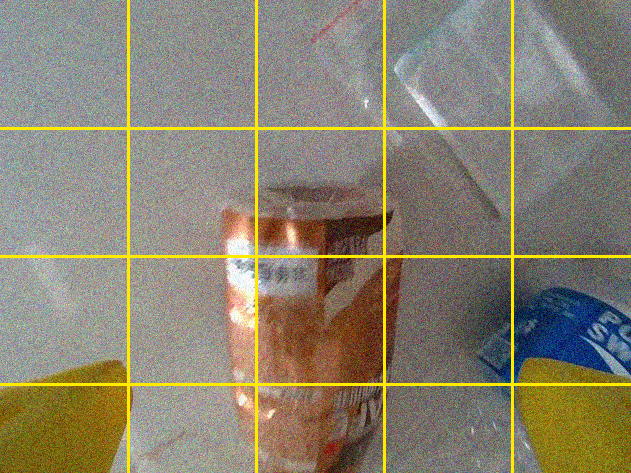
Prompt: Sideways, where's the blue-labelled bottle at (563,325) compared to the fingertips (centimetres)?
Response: 9.1 cm right

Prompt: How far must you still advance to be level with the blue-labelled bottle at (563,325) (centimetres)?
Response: 4.8 cm

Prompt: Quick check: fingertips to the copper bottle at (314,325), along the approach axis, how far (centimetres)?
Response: 1.6 cm

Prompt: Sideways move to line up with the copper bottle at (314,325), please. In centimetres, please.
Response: 0.2 cm left

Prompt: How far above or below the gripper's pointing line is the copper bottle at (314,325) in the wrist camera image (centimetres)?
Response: 0.4 cm up

